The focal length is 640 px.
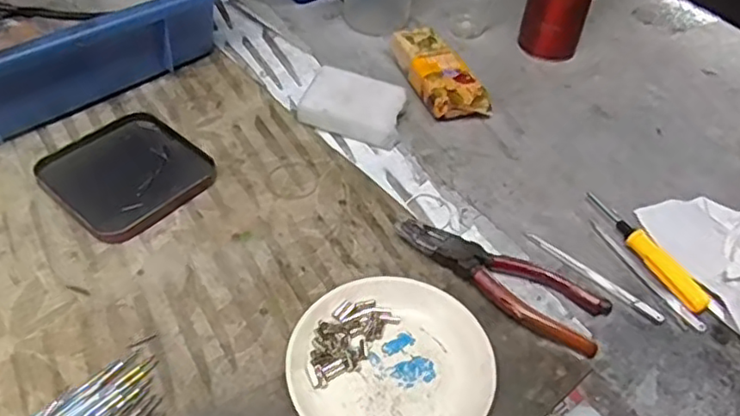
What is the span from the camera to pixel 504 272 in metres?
0.443

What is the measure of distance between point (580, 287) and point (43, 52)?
413 millimetres

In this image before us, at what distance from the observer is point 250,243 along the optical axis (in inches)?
17.68

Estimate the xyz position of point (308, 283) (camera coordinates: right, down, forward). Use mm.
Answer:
(-41, 51, 432)

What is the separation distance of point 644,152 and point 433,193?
0.197 m

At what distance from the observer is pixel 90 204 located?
0.454 metres

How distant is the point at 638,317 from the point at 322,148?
0.265m

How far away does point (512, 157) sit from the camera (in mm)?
528

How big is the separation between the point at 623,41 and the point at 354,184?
13.85 inches

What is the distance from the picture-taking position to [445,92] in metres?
0.534

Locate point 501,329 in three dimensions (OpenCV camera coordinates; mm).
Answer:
(85, 79, 415)

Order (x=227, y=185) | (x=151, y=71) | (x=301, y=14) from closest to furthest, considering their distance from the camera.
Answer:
(x=227, y=185) → (x=151, y=71) → (x=301, y=14)

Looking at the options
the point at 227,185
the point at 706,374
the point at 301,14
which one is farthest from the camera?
the point at 301,14

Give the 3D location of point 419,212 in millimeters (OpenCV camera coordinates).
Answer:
(37, 4, 481)

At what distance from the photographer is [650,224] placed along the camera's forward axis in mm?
482

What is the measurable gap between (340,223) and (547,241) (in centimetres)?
15.3

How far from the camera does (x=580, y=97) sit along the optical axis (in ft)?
1.943

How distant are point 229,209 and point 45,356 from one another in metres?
0.153

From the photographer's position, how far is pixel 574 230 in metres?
0.480

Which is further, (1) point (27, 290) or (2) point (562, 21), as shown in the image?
(2) point (562, 21)

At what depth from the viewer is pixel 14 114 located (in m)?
0.490

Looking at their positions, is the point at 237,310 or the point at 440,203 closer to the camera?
the point at 237,310

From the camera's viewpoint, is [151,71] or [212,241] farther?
[151,71]
